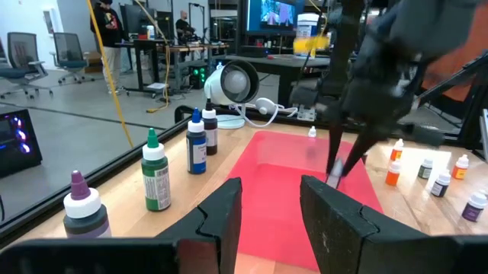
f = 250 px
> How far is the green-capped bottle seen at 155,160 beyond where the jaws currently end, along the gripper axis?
0.194 meters
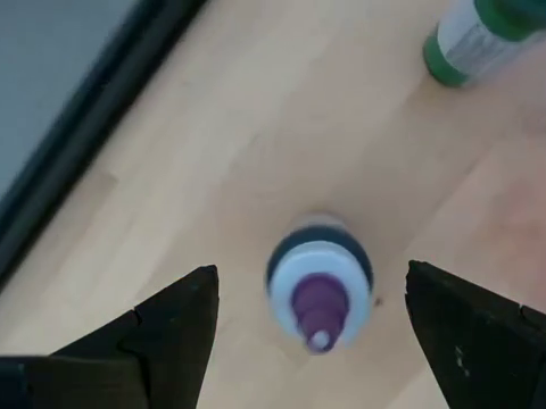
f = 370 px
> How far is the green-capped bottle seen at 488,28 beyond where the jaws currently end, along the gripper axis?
0.047 meters
